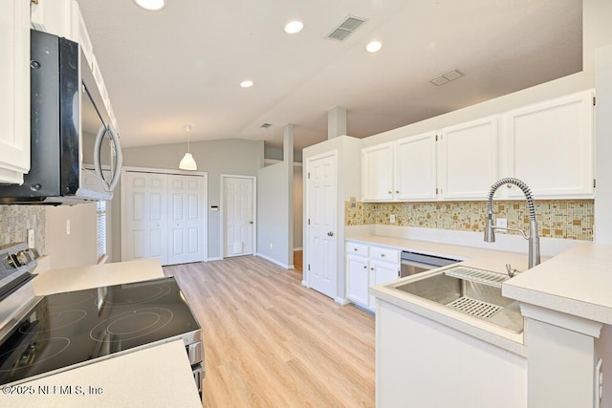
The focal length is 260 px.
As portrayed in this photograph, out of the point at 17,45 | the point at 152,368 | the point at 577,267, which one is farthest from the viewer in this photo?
the point at 577,267

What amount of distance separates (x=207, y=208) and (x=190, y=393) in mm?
5413

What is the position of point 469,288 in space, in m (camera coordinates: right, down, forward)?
(0.98, 0.50, 1.55)

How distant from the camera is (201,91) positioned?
283 centimetres

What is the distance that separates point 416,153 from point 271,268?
3453mm

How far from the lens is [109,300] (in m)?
1.16

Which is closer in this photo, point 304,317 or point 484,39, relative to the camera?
point 484,39

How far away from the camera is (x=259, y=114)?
414 cm

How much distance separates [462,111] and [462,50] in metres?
0.54

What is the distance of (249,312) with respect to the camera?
3027 mm

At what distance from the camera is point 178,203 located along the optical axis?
213 inches

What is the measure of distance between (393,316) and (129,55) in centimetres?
250

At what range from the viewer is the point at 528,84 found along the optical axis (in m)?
2.97

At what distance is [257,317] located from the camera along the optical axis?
2.90 m

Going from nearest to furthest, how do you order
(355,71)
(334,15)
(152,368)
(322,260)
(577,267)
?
(152,368), (577,267), (334,15), (355,71), (322,260)

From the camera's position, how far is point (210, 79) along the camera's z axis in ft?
8.52

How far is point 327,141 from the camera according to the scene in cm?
359

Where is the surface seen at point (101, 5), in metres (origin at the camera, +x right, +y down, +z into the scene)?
(-1.15, -1.12, 1.46)

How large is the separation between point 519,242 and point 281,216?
12.6 ft

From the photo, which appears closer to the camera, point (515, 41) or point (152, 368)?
point (152, 368)

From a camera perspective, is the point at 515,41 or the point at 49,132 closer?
the point at 49,132

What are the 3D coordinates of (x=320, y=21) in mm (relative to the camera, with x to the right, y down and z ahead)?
(110, -1358, 1927)

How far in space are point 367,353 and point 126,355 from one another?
6.50 ft
